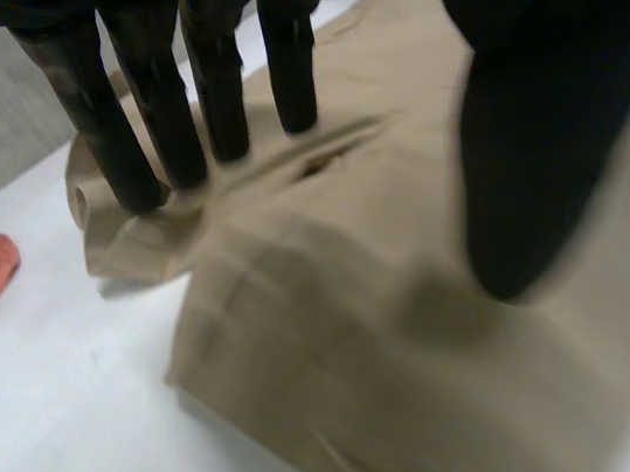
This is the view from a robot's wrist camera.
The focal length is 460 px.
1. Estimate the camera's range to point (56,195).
It's 0.504 m away.
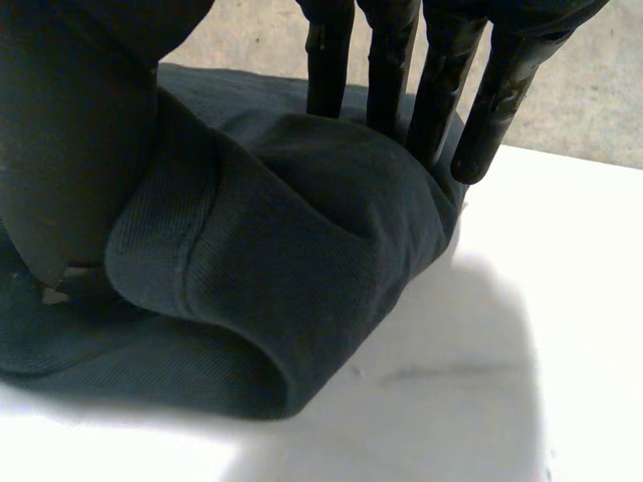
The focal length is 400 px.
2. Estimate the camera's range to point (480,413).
It's 0.104 m away.
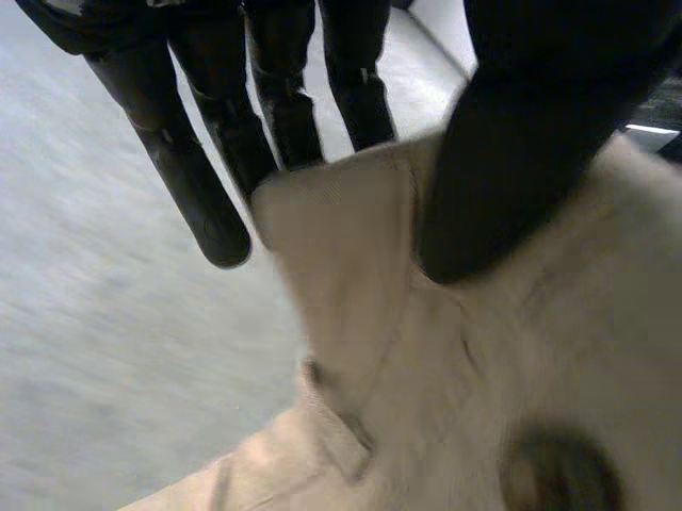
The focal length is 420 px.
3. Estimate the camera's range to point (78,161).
It's 0.750 m away.
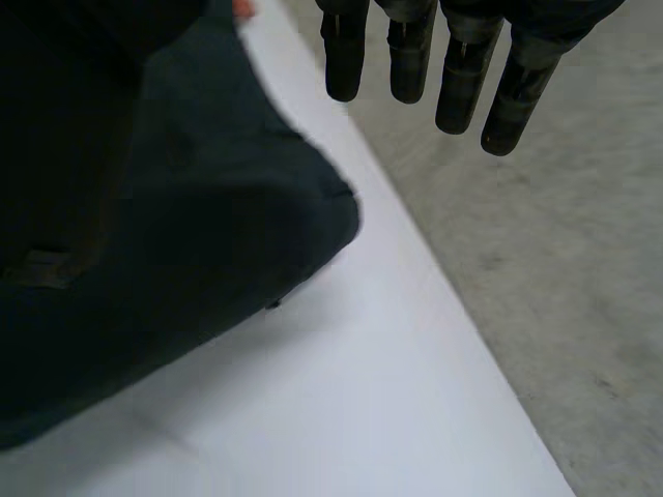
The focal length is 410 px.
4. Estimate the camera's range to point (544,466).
It's 0.513 m away.
